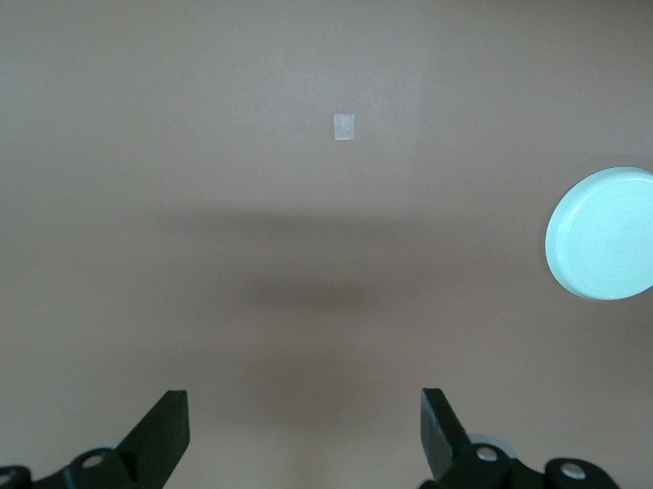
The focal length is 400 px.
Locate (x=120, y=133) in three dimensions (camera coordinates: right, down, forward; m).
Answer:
(-0.254, -0.140, 0.478)

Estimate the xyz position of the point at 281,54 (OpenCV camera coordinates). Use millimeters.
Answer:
(-57, -228, 460)

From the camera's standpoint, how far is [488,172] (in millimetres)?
498

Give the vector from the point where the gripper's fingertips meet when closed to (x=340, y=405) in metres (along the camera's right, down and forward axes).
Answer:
(0.026, 0.167, 0.410)

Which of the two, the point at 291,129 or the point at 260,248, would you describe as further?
the point at 260,248

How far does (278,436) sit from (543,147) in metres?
0.54

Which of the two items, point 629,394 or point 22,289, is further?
point 629,394

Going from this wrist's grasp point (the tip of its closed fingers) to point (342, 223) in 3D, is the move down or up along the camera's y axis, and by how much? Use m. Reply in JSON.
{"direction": "up", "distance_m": 0.095}

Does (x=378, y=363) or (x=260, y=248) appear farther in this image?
(x=378, y=363)

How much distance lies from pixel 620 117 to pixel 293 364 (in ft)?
1.74

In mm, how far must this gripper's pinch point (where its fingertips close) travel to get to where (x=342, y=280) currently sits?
365

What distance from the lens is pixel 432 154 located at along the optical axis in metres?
0.49

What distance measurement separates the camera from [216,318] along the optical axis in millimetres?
537

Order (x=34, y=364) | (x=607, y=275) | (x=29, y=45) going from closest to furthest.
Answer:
1. (x=29, y=45)
2. (x=607, y=275)
3. (x=34, y=364)

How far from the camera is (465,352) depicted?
1.830 ft

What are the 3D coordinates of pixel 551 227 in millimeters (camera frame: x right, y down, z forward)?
(289, -28, 513)

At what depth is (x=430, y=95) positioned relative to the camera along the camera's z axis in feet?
1.55

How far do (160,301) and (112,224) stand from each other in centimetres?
11.6

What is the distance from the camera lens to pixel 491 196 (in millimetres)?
505

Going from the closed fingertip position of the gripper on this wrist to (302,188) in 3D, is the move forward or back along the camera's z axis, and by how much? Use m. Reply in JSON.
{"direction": "forward", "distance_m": 0.334}

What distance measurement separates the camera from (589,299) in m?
0.54

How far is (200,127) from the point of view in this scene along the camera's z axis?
0.48 metres

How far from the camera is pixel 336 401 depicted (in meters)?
0.57

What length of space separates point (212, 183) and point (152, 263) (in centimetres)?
13.5

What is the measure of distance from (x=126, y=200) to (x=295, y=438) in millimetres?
411

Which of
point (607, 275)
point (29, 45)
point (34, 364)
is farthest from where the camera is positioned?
point (34, 364)

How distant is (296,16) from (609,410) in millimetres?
696
